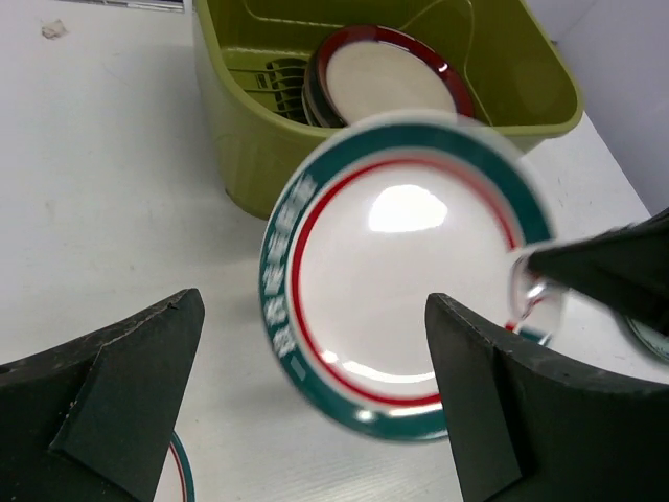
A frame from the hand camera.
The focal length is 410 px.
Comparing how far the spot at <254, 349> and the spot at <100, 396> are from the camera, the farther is the spot at <254, 349>.
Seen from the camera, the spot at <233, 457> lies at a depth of 13.2 in.
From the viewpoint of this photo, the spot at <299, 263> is 10.1 in away.
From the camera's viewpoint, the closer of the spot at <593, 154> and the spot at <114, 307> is the spot at <114, 307>.
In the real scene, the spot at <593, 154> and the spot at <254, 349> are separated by 26.1 in, point to point.
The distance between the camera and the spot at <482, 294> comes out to 11.1 in.
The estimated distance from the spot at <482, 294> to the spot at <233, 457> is 9.3 in.
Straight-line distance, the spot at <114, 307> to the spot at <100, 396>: 11.9 in.
